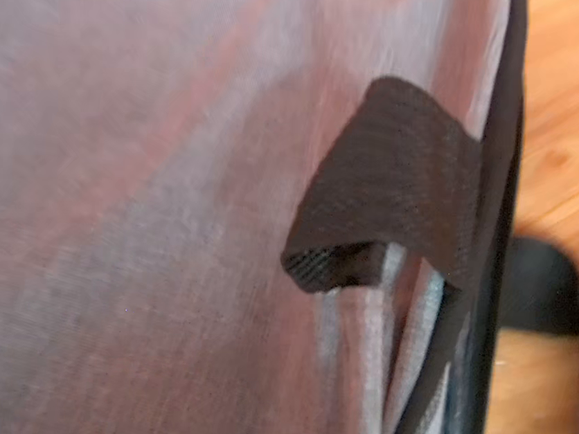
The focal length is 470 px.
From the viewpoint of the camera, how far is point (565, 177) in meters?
0.20

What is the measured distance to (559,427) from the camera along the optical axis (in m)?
0.17

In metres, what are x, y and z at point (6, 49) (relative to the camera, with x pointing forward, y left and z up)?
(0.198, 0.106, 0.059)

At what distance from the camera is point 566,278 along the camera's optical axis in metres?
0.18

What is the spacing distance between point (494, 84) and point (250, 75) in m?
0.09

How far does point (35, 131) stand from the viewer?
0.18 m

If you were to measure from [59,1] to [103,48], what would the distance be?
0.103 ft

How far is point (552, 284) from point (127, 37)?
196 mm

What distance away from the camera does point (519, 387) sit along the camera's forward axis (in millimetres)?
176

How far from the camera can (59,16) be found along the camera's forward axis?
0.671ft

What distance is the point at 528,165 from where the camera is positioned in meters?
0.20

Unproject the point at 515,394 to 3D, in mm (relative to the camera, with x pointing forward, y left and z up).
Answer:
(175, -93, -68)

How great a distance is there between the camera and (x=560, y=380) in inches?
6.87

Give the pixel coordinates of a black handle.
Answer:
[393, 190]

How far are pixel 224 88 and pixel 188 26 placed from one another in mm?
34
